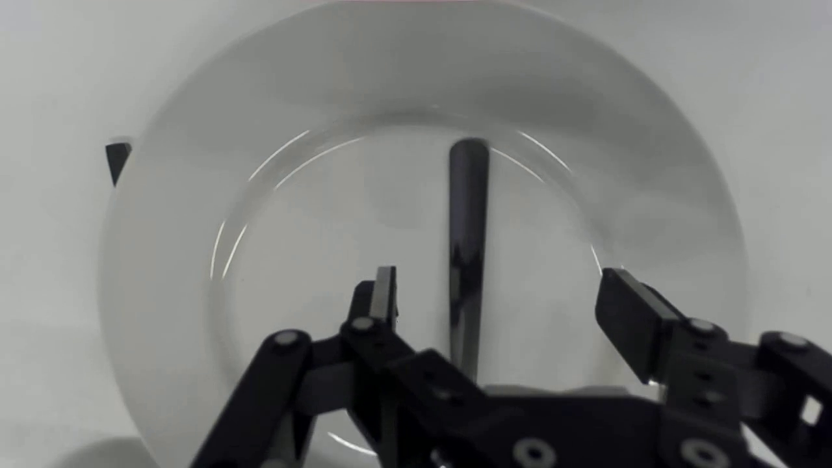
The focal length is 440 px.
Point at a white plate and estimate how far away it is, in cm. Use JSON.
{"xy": [189, 214], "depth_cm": 19.0}
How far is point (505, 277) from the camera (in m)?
0.195
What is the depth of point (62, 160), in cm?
20.2
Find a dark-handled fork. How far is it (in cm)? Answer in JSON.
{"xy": [470, 208], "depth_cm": 18.8}
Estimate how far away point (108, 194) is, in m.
0.204
